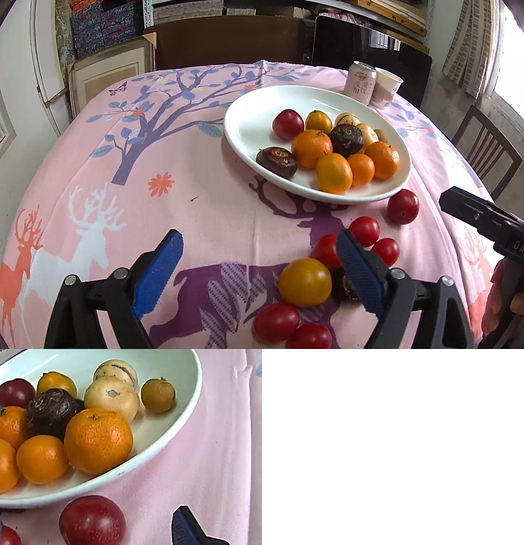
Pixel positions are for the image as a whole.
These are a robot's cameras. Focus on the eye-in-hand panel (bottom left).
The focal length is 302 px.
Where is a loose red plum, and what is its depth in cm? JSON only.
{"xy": [93, 526], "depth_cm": 15.6}
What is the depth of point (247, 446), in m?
0.192
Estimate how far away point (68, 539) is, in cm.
16.2
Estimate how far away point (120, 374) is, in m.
0.253
